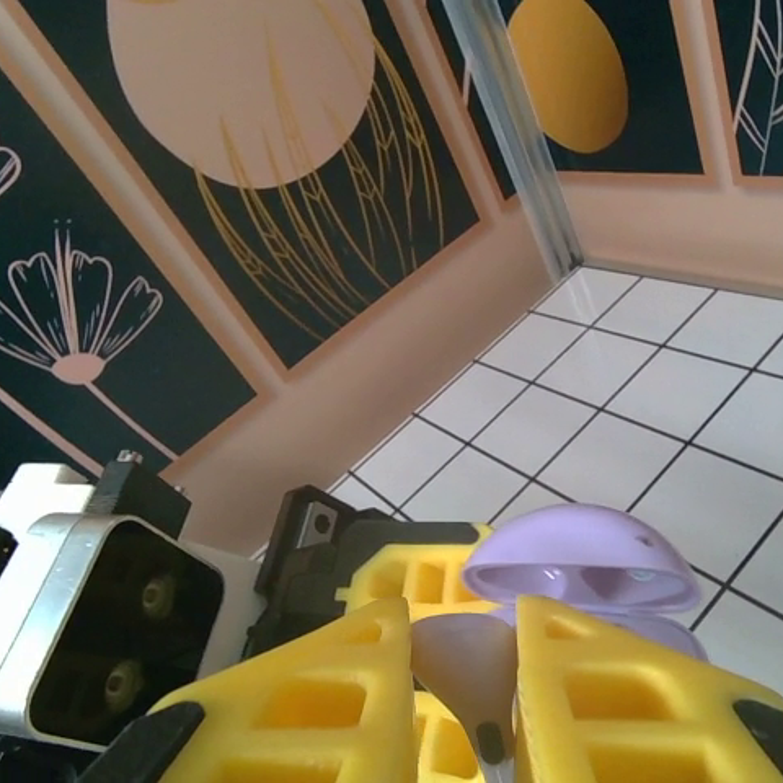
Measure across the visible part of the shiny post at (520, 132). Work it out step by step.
Real size: about 5.4 cm
Edge pixels: (498, 141), (539, 125)
Size in the image = sqrt((539 - 498)^2 + (141 - 125)^2) = 44 px
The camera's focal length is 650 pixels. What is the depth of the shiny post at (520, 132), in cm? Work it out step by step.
Distance = focal length * real size / size in the image = 650 * 5.4 / 44 = 79.8 cm
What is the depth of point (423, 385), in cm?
79.2
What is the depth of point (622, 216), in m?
0.784
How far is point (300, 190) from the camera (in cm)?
67.9
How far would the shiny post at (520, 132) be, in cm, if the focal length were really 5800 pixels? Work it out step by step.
Distance = focal length * real size / size in the image = 5800 * 5.4 / 44 = 711.8 cm
